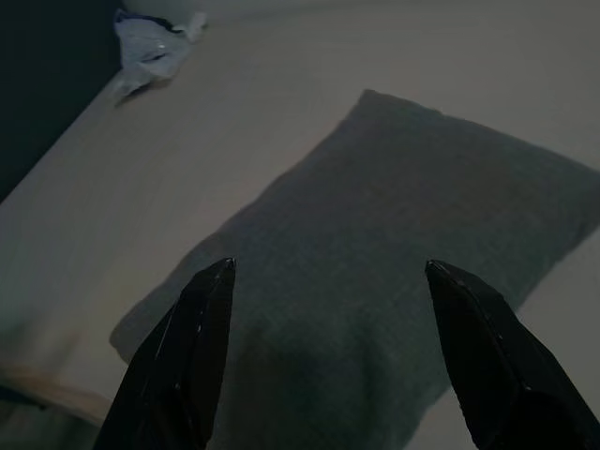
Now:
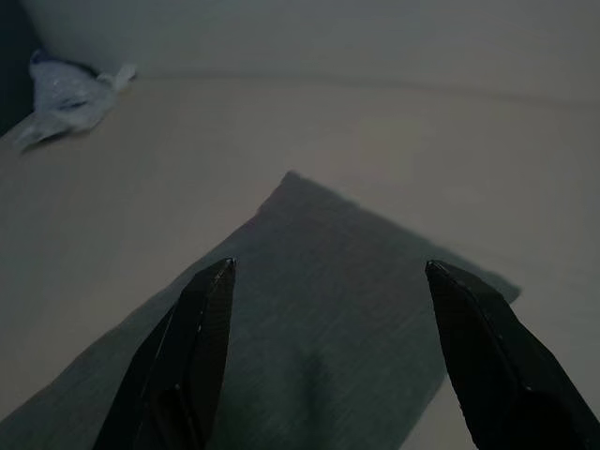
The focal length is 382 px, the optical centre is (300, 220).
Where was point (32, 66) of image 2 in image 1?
[116, 24]
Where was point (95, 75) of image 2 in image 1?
[170, 27]
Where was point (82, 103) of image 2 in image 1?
[162, 55]
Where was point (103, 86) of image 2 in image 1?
[179, 37]
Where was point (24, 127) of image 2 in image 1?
[115, 84]
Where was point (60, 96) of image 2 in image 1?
[142, 50]
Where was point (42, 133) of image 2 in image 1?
[131, 86]
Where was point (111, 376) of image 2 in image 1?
hidden
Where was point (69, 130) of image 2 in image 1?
[153, 81]
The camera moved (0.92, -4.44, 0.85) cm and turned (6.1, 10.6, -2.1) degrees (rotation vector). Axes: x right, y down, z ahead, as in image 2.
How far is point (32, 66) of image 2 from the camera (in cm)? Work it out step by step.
Same point in image 1: (116, 24)
Lens distortion: small
With the camera's turn undone = (116, 24) rotated by (-6.1, -10.6, 2.1) degrees = (39, 46)
Shift in y = 46 - 66 = -20 px
Pixels from centre = 46 - 220 = -174 px
Depth = (focal length × move down - pixels from centre × move ahead) / shift = (382 × (-4.44) - (-174) × 0.85) / (-20) = (-1696.08 - (-147.9)) / (-20) = -1548.18 / (-20) = 77.4 cm
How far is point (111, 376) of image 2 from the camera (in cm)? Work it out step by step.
Same point in image 1: hidden, so can't triangulate
Depth by eye ≈ 27.2 cm
